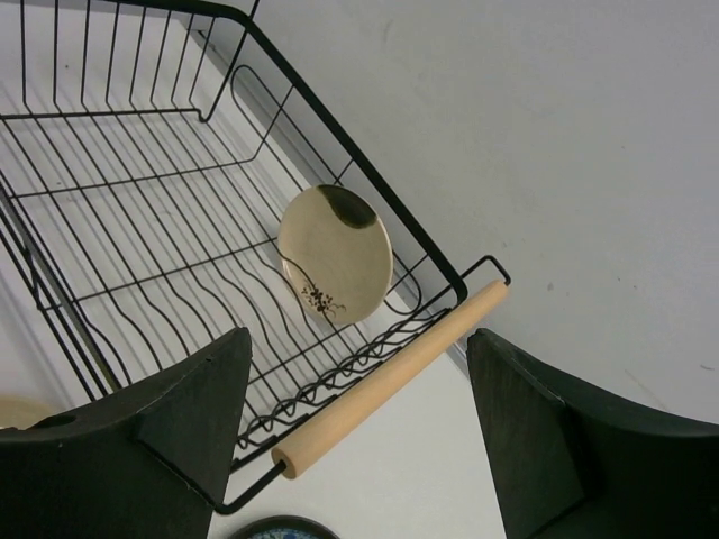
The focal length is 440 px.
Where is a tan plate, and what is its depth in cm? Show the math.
Position in the image: (335, 249)
Opposite edges: (300, 193), (372, 311)
Span in the image = sqrt((372 - 300)^2 + (311 - 193)^2) = 138 px
Actual span ≈ 14.8 cm
Distance = focal length * actual span / span in the image = 440 * 14.8 / 138 = 47.2 cm
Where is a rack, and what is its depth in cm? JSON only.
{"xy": [148, 184], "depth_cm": 49.2}
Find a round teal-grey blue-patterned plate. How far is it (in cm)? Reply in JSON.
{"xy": [293, 522], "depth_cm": 36.8}
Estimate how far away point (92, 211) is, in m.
0.440
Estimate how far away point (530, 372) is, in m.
0.102
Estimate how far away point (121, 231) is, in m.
0.444
